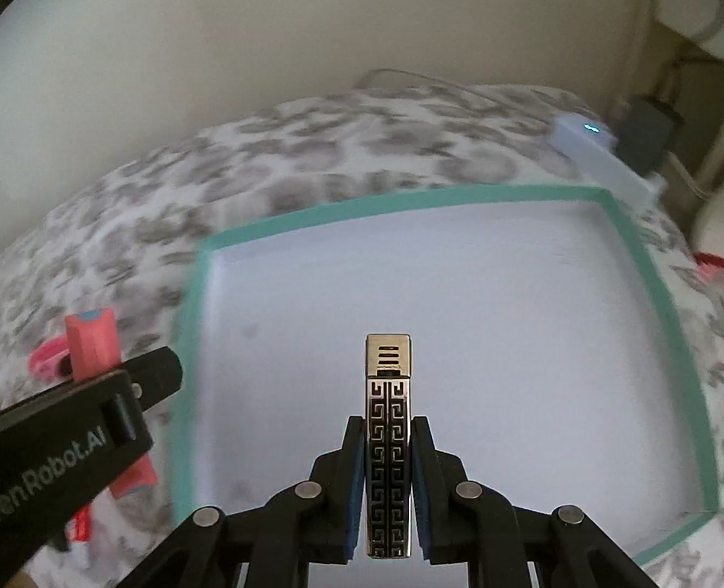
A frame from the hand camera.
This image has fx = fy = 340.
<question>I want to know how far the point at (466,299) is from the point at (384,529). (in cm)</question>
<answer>13.5 cm</answer>
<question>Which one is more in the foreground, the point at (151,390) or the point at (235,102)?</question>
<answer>the point at (151,390)</answer>
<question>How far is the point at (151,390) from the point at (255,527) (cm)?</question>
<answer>6.9 cm</answer>
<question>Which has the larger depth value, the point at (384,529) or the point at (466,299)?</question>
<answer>the point at (466,299)</answer>
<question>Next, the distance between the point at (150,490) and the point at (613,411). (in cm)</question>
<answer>28.9 cm</answer>
